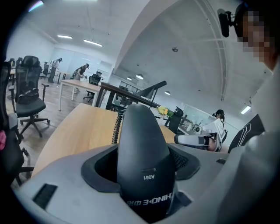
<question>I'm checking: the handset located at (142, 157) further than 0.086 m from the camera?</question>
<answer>No</answer>
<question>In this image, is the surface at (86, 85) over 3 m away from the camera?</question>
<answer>No</answer>
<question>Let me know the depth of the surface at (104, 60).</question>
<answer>I'd say 3.43 m.</answer>
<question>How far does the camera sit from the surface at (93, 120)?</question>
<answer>0.41 m.</answer>
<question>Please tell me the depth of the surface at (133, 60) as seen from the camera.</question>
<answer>3.64 m, roughly.</answer>
